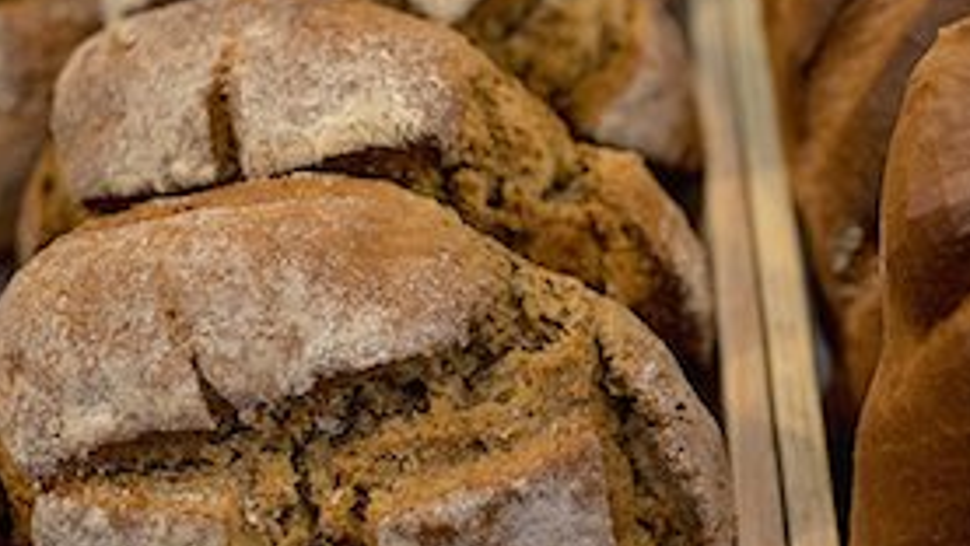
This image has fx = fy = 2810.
[request] Compute the real length of the dark rye bread located at (358, 127). In millimeters, please. Leave out the unit.
[reply] 210
[request] How far is the dark rye bread located at (358, 127) from me, looking through this camera in millimeters? Leave out the unit.
[reply] 880
